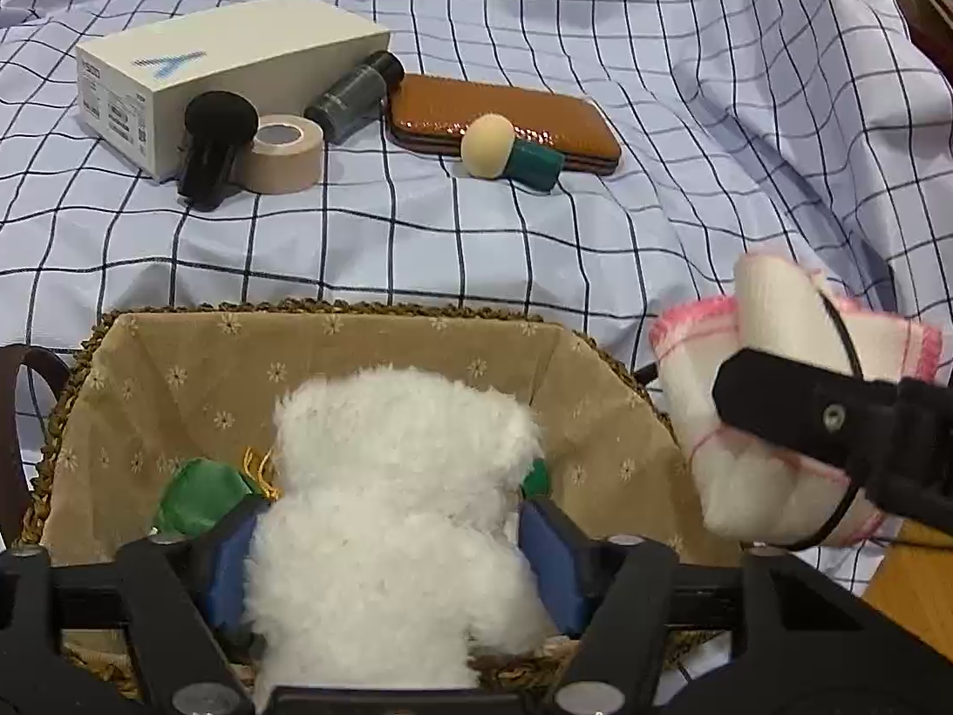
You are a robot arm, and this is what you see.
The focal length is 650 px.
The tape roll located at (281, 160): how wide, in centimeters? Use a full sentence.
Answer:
From the image, the width of the tape roll located at (281, 160) is estimated at 4.2 cm.
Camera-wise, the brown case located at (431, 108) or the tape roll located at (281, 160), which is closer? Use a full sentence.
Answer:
Weighing the brown case located at (431, 108) against the tape roll located at (281, 160) for camera distance, the nearer is the tape roll.
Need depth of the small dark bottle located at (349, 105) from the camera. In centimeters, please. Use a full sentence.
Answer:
The distance between the lens and the small dark bottle located at (349, 105) is 36.6 cm.
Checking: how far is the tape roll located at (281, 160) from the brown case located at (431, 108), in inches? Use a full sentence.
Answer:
The actual distance between the tape roll located at (281, 160) and the brown case located at (431, 108) is close to 4.7 in.
